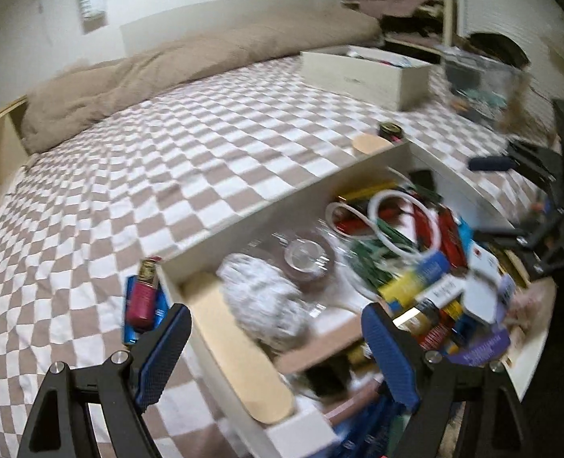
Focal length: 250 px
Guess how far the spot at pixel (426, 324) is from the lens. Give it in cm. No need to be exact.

About 15 cm.

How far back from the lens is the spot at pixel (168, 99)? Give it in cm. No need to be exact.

69 cm.

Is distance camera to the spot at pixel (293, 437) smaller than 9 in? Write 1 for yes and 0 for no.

1

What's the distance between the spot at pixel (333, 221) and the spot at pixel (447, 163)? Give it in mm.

It's about 258 mm.

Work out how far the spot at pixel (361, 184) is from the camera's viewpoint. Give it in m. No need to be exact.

Close to 0.25 m.

